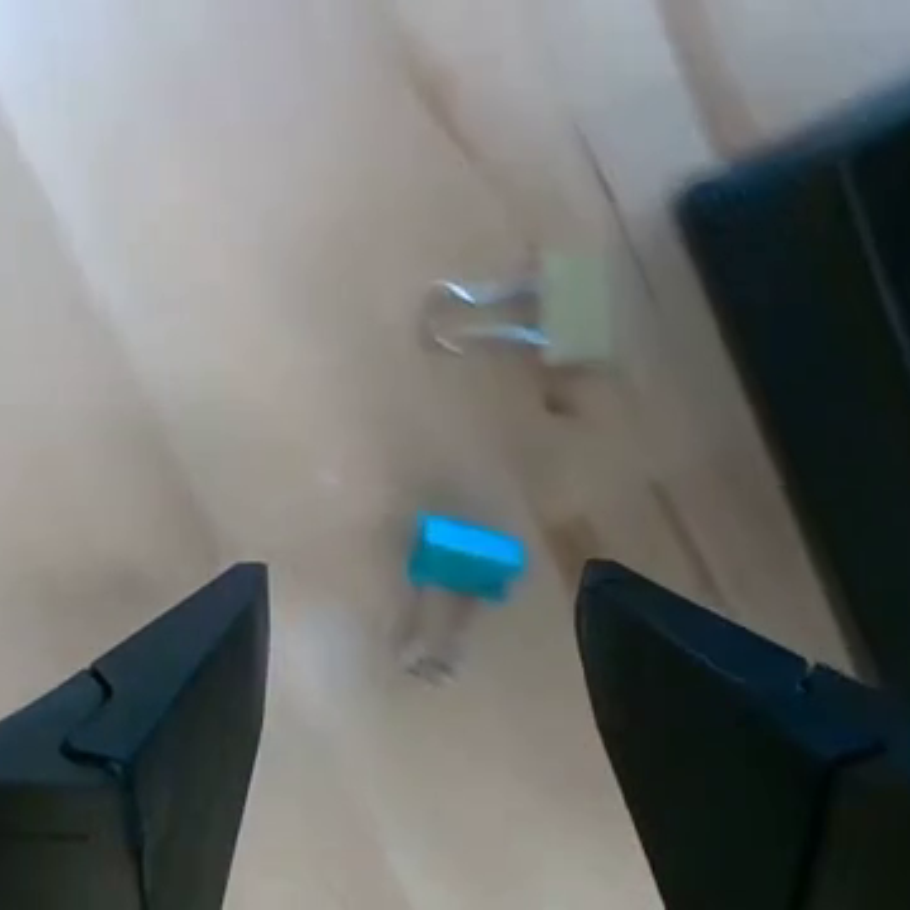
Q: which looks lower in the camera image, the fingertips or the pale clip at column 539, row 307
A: The fingertips.
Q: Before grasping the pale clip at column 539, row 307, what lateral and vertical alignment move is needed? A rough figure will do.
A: 1cm to the right, then 3cm up.
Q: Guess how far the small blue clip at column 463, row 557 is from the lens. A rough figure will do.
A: Approximately 12cm.
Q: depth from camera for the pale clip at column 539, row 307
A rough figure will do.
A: Approximately 12cm.
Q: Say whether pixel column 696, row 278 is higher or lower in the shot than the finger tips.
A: Higher.
